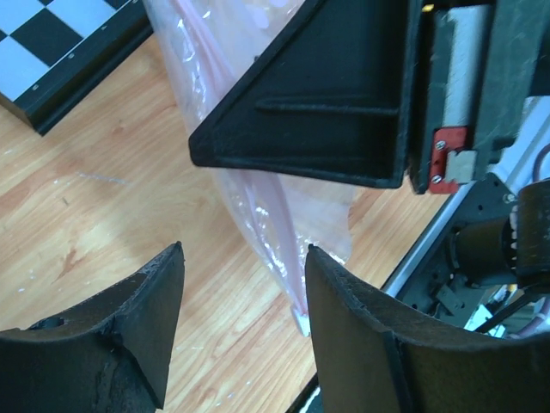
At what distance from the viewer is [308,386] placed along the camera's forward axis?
31.1 centimetres

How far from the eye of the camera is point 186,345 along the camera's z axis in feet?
0.93

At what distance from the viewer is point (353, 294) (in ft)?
0.32

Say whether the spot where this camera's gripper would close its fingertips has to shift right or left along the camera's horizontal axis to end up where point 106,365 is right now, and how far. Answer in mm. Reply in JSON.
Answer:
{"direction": "left", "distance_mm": 18}

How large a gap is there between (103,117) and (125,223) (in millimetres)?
90

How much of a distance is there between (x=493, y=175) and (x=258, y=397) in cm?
34.8

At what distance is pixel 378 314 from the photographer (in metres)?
0.08

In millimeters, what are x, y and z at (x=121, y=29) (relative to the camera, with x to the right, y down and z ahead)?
(-120, -138, 282)

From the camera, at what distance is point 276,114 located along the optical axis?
0.426 ft

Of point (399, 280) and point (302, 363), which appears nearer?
point (302, 363)

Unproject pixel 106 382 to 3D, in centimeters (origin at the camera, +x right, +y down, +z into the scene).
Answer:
(-3.0, 3.2, 6.4)

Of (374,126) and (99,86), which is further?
(99,86)

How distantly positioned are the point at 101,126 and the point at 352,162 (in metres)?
0.24

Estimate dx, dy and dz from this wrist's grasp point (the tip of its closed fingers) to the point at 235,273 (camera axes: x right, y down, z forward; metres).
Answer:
(-0.021, 0.037, 0.160)

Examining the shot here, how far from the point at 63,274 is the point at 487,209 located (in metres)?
0.42

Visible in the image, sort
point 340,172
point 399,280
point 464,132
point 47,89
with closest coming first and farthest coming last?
point 464,132, point 340,172, point 47,89, point 399,280

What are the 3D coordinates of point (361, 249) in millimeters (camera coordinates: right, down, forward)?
(81, 40, 357)

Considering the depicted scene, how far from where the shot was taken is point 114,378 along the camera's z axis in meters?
0.07

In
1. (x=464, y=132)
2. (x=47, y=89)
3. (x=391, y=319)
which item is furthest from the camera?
(x=47, y=89)

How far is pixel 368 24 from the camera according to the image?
0.11 metres

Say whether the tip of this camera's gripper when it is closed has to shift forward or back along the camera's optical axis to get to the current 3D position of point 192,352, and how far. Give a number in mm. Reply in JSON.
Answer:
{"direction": "forward", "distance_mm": 135}

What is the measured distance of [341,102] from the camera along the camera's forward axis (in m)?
0.12

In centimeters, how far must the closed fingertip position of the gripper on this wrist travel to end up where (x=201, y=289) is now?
16.2

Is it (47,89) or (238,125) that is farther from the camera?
(47,89)

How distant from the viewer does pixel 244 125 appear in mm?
134

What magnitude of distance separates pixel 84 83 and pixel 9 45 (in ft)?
0.18

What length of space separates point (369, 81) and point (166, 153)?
8.91 inches
